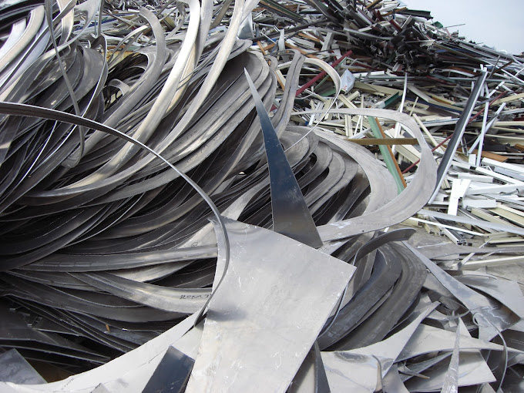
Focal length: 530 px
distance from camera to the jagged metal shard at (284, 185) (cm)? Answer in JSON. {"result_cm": 158.8}
